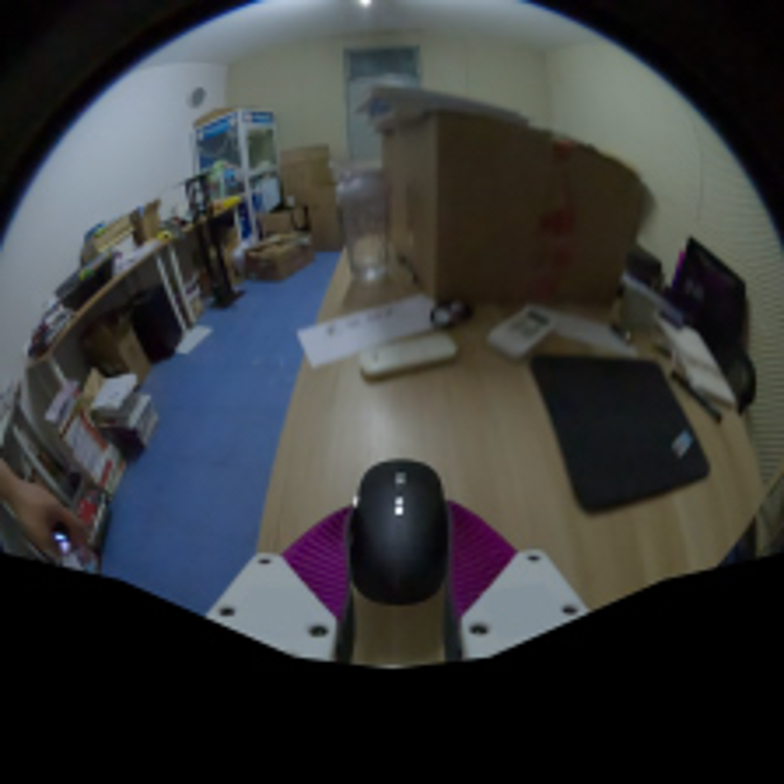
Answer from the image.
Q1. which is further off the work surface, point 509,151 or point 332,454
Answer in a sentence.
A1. The one that's higher is point 509,151.

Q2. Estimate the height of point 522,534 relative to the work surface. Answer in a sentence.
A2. Relative to the work surface, the height of point 522,534 is 0.0 centimeters.

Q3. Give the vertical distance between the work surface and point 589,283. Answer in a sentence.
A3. Measured up from the work surface, point 589,283 is at 5.1 centimeters.

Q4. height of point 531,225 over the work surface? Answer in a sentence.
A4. Relative to the work surface, the height of point 531,225 is 14.7 centimeters.

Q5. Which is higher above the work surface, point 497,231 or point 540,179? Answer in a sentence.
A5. The one that's higher is point 540,179.

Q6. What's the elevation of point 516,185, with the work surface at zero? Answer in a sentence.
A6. Relative to the work surface, the height of point 516,185 is 20.8 centimeters.

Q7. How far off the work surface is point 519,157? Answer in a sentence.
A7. Point 519,157 is 25.3 centimeters above the work surface.

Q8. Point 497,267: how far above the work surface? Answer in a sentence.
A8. Measured up from the work surface, point 497,267 is at 7.0 centimeters.

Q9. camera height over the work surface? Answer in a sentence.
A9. The camera is 23.5 centimeters above the work surface.

